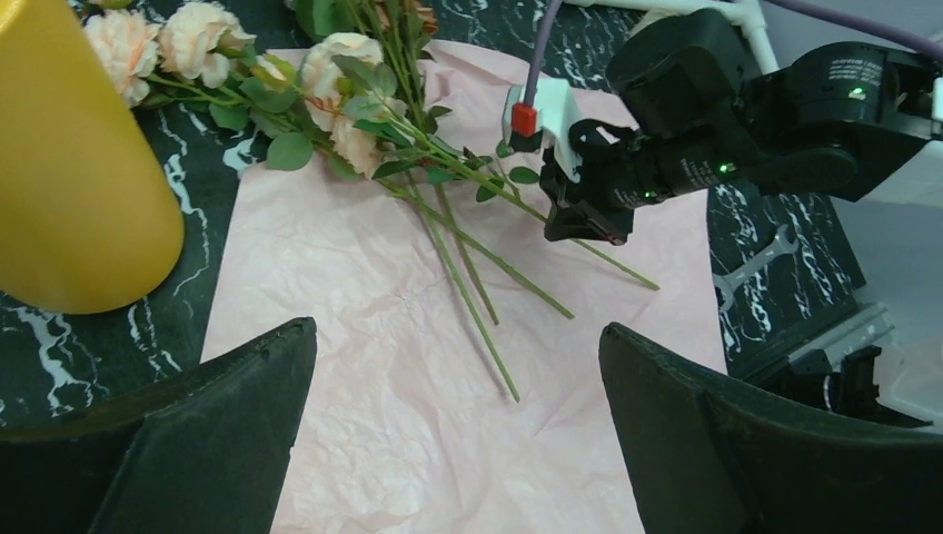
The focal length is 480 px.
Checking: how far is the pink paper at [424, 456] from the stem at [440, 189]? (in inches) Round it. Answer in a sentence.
The actual distance between the pink paper at [424, 456] and the stem at [440, 189] is close to 10 inches.
